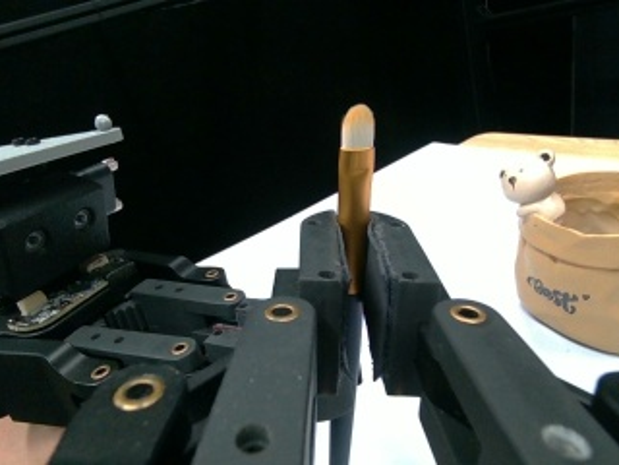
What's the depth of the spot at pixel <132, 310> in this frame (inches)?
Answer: I'd say 6.2 in.
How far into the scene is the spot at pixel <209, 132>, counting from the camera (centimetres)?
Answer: It's about 122.0 cm away.
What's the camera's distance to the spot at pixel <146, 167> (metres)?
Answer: Somewhere near 1.173 m.
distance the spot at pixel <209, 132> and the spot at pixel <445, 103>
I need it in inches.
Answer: It's about 33.6 in.
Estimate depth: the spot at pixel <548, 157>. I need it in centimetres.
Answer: Close to 22.1 cm.
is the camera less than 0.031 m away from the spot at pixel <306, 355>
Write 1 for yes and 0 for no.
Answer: 0
